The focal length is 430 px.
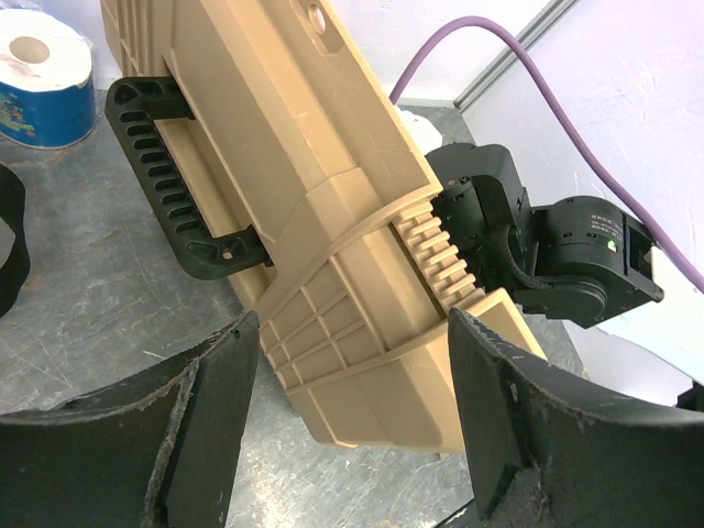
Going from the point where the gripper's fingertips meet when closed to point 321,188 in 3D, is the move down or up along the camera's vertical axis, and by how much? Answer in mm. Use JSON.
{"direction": "up", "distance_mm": 55}

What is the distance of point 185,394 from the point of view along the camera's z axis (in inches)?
3.37

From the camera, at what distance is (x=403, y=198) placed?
0.604 ft

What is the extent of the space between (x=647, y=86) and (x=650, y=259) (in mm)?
617

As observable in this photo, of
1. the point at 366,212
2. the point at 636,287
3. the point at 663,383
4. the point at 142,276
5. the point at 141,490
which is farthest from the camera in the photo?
the point at 663,383

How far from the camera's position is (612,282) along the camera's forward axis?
0.886 ft

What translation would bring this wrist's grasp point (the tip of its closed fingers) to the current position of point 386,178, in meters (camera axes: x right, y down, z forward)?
(0.015, -0.060, 0.052)

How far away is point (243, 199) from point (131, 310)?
314mm

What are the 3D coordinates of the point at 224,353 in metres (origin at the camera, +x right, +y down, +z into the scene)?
(-0.034, 0.023, 0.111)

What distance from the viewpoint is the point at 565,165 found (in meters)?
0.870

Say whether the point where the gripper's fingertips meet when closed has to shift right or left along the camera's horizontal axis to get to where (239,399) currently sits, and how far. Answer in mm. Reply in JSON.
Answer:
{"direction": "left", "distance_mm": 32}

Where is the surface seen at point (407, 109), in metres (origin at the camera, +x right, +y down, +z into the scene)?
(0.104, -0.330, 0.911)

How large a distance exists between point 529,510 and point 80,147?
628 mm

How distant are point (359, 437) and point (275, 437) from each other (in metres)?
0.284

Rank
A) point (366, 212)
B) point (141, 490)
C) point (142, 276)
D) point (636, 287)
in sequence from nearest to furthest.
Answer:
point (141, 490)
point (366, 212)
point (636, 287)
point (142, 276)

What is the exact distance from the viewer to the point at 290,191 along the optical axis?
0.218 m

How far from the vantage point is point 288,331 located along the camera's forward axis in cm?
29.0

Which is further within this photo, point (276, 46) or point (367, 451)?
point (367, 451)

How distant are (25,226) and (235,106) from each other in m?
0.394

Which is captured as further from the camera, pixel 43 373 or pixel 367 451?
pixel 367 451

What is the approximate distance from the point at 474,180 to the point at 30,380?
46.3cm

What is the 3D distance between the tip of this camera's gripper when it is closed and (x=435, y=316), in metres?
0.058

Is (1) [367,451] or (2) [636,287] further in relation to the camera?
(1) [367,451]

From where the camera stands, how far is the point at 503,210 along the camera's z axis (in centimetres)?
27.7

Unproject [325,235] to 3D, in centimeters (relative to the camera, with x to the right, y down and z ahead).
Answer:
(-1.6, -1.4, 20.3)

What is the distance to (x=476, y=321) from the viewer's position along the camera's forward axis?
0.440ft

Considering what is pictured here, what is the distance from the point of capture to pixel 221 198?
0.971 feet
